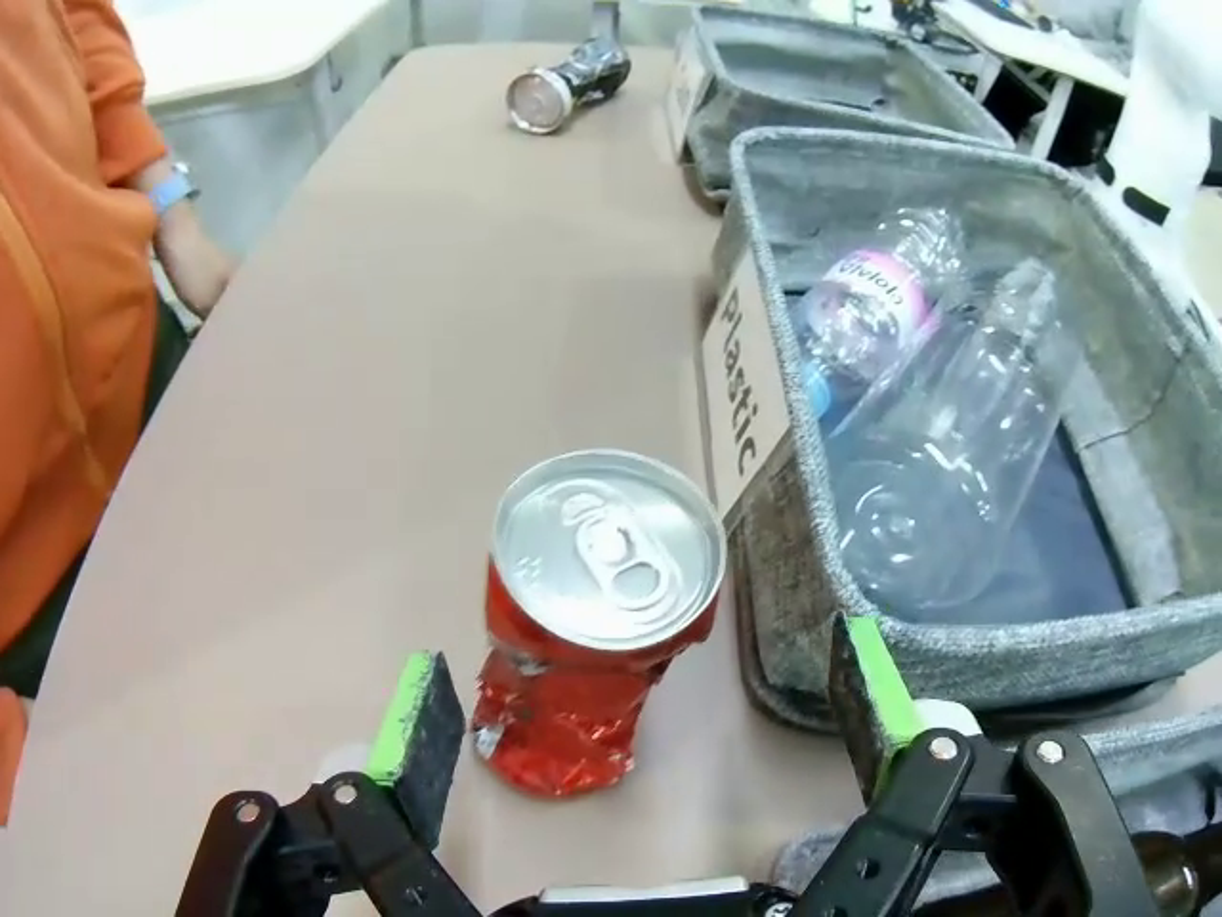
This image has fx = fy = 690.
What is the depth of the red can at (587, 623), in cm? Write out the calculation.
Actual span ≈ 4.7 cm
Opposite edges: (486, 608), (701, 640)
Span in pixels = √((701 − 486)² + (640 − 608)²) = 217 px
Distance = focal length × actual span ÷ span in pixels = 690 × 4.7 ÷ 217 = 14.9 cm
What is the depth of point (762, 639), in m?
0.235
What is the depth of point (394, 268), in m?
0.402
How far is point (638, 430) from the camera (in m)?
0.328
